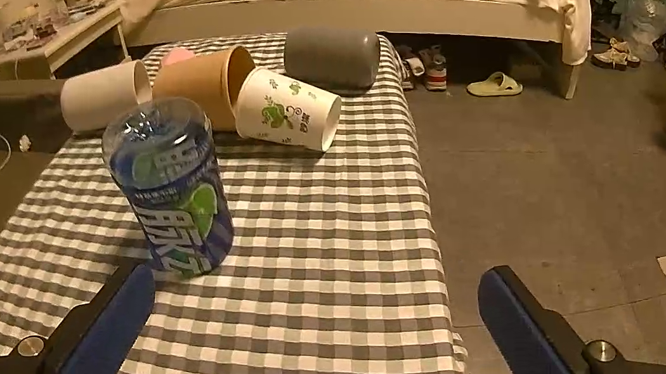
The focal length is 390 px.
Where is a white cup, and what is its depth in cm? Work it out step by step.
Position in the image: (278, 108)
Opposite edges: (281, 143), (293, 79)
Size in the image = sqrt((293 - 281)**2 + (143 - 79)**2) = 65 px
Physical size ~ 5.8 cm
Depth = focal length * physical size / size in the image = 390 * 5.8 / 65 = 34.8 cm
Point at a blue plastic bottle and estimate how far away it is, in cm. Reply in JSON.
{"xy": [158, 151], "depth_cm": 20.5}
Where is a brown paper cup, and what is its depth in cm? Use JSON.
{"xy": [210, 79], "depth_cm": 34.1}
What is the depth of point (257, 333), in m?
0.220
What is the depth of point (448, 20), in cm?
126.2
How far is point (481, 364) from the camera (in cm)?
64.1
